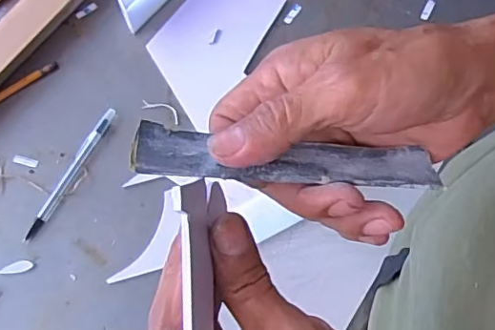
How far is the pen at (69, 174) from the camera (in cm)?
52.5
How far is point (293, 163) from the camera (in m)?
0.24
